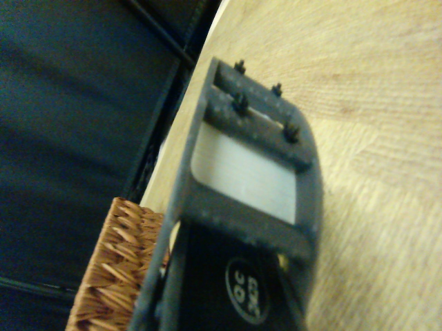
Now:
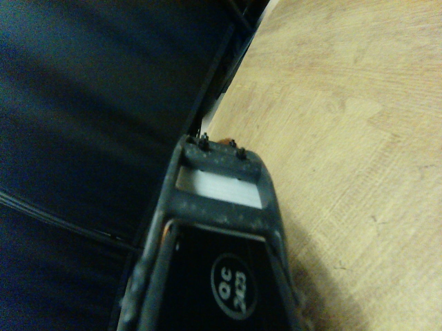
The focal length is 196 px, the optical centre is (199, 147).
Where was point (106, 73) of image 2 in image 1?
[52, 117]
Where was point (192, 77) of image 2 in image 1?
[141, 111]
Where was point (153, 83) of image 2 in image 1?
[102, 121]
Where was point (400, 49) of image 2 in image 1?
[256, 65]
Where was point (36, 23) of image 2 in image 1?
out of view
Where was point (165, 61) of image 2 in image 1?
[112, 100]
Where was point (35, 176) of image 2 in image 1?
out of view
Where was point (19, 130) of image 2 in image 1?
out of view
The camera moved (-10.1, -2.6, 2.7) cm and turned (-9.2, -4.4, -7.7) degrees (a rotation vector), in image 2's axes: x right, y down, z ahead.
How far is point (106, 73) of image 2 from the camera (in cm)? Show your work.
In image 1: (52, 117)
Lens distortion: too large to triangulate
Estimated depth ≈ 57.2 cm
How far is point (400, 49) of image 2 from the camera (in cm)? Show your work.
In image 1: (256, 65)
Lens distortion: too large to triangulate
Estimated depth ≈ 18.0 cm
